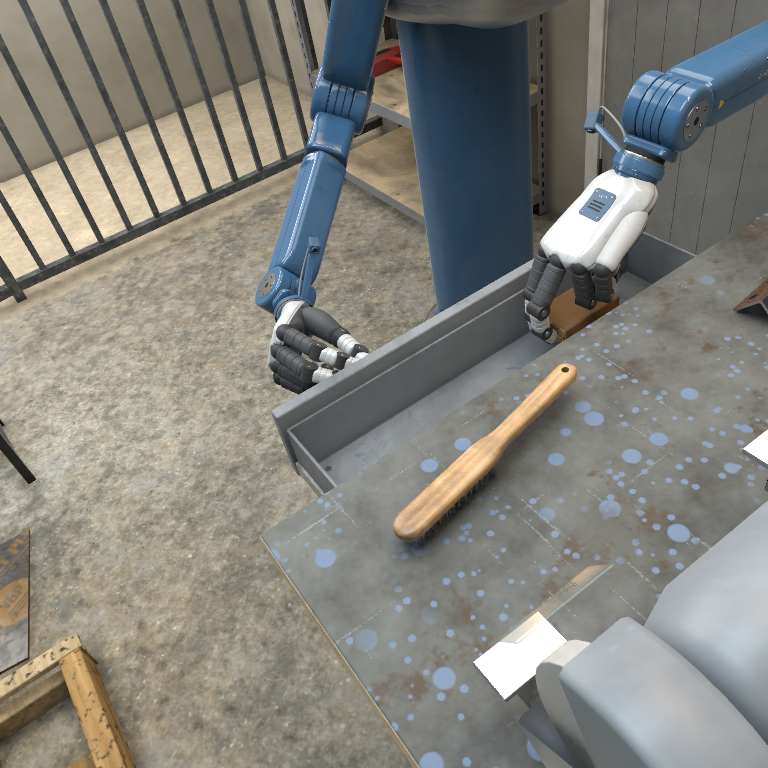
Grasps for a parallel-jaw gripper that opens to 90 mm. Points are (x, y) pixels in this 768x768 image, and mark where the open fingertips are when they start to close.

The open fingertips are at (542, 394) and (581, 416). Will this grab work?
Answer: No

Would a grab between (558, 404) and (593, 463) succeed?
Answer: No

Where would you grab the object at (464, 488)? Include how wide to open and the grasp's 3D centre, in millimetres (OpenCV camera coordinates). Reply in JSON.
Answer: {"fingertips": [[469, 441], [523, 479]], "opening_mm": 74, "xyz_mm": [113, 77, 721]}

